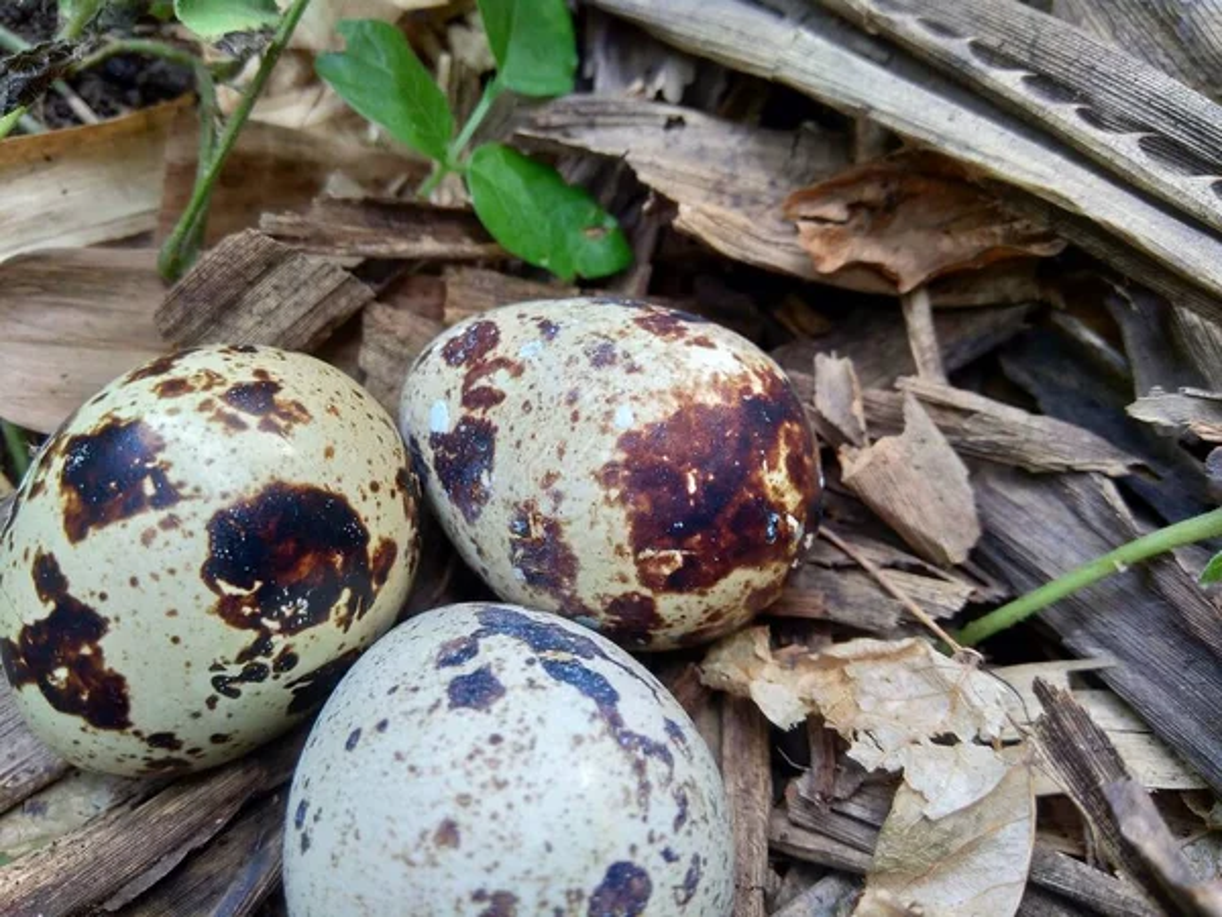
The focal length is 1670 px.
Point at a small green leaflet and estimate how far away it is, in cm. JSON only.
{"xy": [544, 214], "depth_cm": 14.3}
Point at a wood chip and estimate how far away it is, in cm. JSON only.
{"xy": [998, 430], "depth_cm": 13.6}
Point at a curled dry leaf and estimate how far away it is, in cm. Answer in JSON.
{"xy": [880, 706], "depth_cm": 12.5}
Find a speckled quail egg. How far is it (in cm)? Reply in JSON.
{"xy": [616, 463], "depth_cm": 12.1}
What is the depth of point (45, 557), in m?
0.117
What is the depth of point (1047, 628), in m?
0.133
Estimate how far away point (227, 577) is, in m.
0.116
